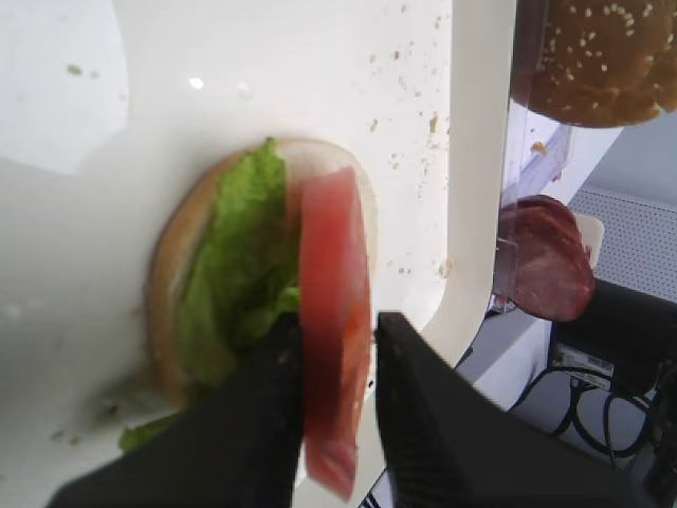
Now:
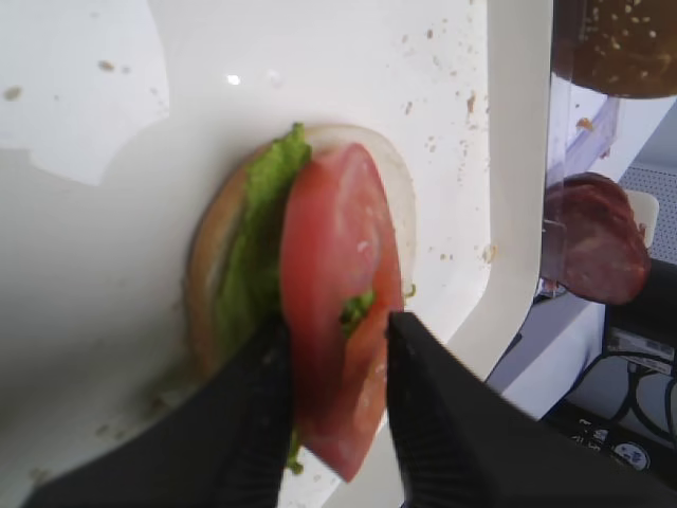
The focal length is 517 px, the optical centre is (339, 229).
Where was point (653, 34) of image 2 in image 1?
[604, 68]
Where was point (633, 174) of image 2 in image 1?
[581, 196]
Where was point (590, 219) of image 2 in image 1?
[541, 239]
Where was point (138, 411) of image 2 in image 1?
[90, 418]
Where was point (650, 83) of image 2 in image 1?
[600, 113]
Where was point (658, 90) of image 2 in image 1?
[607, 120]
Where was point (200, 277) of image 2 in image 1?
[162, 284]
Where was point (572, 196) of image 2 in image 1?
[525, 216]
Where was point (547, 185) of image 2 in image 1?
[502, 205]
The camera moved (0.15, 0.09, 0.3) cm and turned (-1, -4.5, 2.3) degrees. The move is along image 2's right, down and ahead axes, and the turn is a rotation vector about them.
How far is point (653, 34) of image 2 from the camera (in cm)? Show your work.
Match in image 1: (604, 68)
Lens distortion: small
Without the rotation = (604, 68) rotated by (1, 4.5, -2.3) degrees = (652, 39)
Disparity in y = 39 - 34 = 5 px, too small to triangulate
Depth ~ 20.0 cm
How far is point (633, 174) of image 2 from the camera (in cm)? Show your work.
Match in image 1: (581, 196)
Lens distortion: small
Without the rotation = (581, 196) rotated by (1, 4.5, -2.3) degrees = (631, 174)
Disparity in x = 631 - 633 = -2 px, too small to triangulate
Depth ~ 144.5 cm
